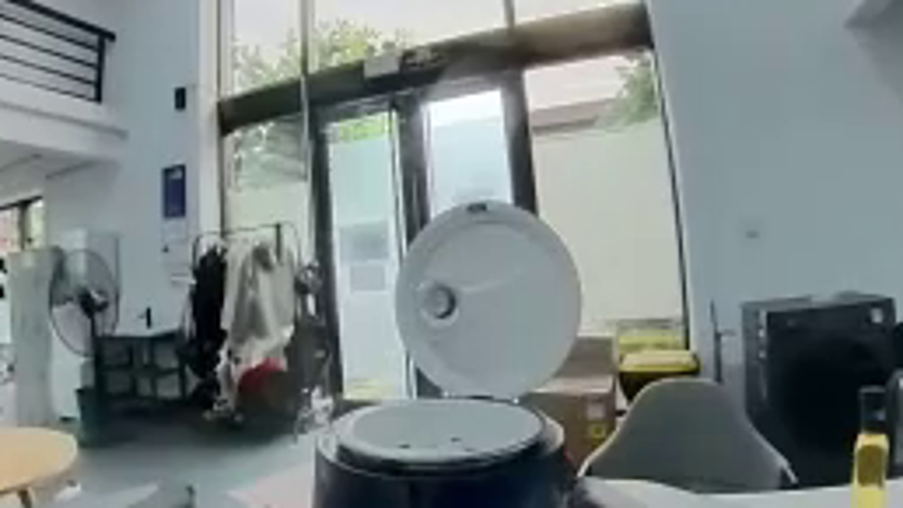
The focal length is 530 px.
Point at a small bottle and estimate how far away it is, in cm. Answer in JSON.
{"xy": [873, 446], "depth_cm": 57.2}
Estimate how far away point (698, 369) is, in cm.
293.3
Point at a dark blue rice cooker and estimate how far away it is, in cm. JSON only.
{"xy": [439, 495], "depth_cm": 48.9}
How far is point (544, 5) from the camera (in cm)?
409.3
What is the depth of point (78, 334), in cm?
488.1
